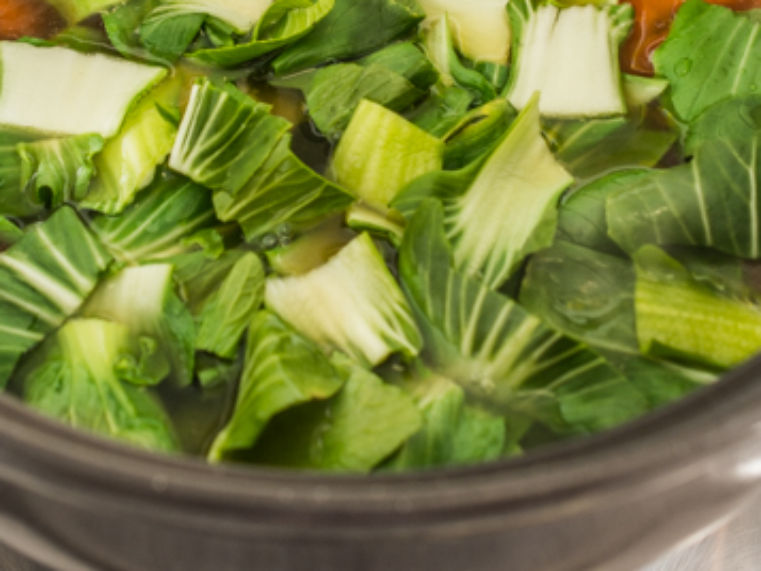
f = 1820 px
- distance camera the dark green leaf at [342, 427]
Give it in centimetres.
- Roughly 36.4 centimeters
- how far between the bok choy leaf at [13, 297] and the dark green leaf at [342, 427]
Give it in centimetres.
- Roughly 8.0 centimeters
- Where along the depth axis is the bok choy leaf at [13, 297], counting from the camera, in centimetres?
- Roughly 39.4 centimeters
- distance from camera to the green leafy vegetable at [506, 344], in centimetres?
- Roughly 37.6 centimeters
